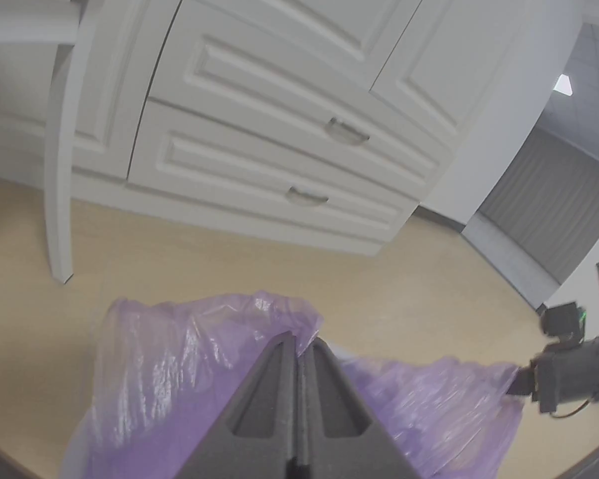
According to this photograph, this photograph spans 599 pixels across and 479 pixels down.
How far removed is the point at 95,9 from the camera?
0.137 m

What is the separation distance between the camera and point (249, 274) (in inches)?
22.04

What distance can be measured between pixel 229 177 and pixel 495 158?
2093mm

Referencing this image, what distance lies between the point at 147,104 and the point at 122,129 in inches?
2.71

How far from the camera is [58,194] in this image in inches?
9.02

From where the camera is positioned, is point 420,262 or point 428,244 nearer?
point 420,262

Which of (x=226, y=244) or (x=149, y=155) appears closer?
(x=149, y=155)

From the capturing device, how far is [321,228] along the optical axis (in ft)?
2.354

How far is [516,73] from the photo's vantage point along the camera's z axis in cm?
118.5

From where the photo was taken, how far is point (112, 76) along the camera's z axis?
31.4 cm

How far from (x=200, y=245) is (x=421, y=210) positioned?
1640mm

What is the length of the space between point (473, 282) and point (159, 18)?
5.384ft

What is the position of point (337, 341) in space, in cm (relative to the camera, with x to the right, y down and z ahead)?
(7.9, 21.5, 52.9)

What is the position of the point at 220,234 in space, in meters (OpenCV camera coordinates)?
(-0.192, -0.010, 0.611)

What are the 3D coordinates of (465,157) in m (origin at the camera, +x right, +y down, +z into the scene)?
(1.147, -0.534, 1.535)

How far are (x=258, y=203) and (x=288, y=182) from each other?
85mm

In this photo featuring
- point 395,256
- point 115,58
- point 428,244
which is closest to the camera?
point 115,58

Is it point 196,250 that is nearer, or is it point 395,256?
point 196,250

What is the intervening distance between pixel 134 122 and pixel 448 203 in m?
2.016

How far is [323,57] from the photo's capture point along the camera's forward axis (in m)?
0.408

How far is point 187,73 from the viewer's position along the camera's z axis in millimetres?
355

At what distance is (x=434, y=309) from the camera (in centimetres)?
83.2

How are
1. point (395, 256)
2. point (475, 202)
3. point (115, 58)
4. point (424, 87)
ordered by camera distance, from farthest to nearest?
1. point (475, 202)
2. point (395, 256)
3. point (424, 87)
4. point (115, 58)
